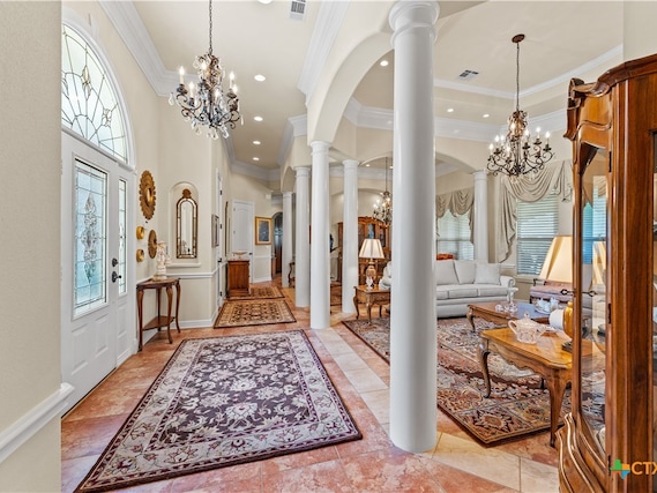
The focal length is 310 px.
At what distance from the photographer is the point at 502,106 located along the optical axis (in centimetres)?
521

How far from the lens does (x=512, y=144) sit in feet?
13.9

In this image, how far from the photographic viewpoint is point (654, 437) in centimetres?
73

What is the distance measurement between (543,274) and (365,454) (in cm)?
146

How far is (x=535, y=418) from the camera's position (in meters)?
2.18

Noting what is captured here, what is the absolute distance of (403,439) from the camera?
1907 millimetres

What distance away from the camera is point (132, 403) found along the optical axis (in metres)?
2.55

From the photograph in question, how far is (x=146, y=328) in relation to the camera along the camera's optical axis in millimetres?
3862

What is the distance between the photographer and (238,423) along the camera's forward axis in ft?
7.30

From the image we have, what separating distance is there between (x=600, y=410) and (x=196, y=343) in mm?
4034

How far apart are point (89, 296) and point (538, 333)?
3.76 m

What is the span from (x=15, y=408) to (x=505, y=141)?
5350 millimetres

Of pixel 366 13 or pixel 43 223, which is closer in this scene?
pixel 43 223

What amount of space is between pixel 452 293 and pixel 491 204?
3.13 metres

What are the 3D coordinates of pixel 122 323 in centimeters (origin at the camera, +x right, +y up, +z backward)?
(-228, -86, -353)

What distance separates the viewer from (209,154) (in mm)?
4679

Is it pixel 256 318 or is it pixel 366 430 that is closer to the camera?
pixel 366 430

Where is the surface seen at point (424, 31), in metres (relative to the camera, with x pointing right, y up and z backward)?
(0.60, 1.33, -1.89)

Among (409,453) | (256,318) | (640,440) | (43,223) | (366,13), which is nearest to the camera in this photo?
(640,440)

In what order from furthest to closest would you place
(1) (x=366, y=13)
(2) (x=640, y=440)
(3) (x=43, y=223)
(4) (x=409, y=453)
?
(1) (x=366, y=13), (4) (x=409, y=453), (3) (x=43, y=223), (2) (x=640, y=440)

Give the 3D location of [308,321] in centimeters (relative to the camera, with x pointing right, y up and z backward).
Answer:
(-32, -126, -521)

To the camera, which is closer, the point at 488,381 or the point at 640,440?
the point at 640,440

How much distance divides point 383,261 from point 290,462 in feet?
22.6
